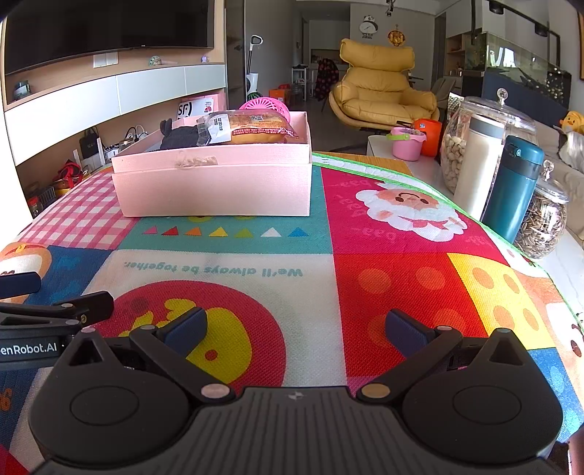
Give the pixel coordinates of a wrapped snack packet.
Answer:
(252, 128)

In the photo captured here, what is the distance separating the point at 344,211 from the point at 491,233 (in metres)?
0.185

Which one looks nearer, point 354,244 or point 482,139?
point 354,244

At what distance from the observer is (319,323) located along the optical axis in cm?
15.1

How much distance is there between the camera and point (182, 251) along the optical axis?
20.4cm

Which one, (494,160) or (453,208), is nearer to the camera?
(453,208)

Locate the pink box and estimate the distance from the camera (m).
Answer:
(214, 183), 0.226 m

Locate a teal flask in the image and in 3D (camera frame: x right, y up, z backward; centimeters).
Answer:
(515, 186), at (29.6, 8.1, -27.3)

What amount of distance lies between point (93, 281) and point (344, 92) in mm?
1794

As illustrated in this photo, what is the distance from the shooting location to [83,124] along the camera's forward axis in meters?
0.754

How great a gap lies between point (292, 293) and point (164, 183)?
0.517ft

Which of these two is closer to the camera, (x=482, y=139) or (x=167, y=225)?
(x=167, y=225)

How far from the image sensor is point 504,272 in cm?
19.4

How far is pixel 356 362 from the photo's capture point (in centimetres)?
12.9

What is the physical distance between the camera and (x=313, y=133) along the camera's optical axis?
2.577m

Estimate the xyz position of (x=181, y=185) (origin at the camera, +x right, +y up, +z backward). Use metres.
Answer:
(-0.103, 0.055, -0.227)

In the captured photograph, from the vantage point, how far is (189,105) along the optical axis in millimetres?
1720

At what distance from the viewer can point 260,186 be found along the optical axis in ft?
0.744

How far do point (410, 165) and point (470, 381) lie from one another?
2.669ft

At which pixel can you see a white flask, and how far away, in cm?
(478, 164), 37.5 cm

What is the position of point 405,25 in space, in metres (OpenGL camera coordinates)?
(2.079, 4.203, -3.565)
